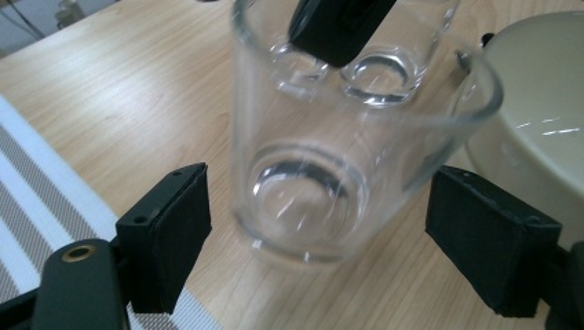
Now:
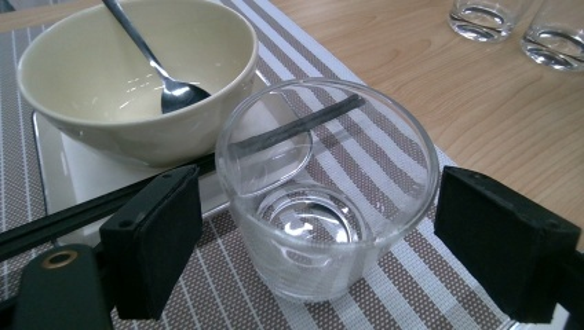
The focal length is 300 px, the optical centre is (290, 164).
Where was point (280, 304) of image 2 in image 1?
out of view
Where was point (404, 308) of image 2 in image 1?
out of view
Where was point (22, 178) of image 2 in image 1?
out of view
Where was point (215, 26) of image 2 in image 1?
out of view
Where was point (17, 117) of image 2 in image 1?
out of view
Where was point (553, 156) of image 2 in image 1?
[380, 278]
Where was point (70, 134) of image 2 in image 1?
out of view
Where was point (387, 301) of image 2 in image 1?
out of view
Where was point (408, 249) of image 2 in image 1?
out of view
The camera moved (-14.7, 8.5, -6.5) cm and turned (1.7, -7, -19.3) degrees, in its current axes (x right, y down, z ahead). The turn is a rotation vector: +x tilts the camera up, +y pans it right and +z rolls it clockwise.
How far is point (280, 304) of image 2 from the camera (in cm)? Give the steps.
Match in image 1: out of view, so can't triangulate
Depth by eye ≈ 14.7 cm
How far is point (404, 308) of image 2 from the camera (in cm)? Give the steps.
Match in image 1: out of view, so can't triangulate
Depth by eye ≈ 14.8 cm
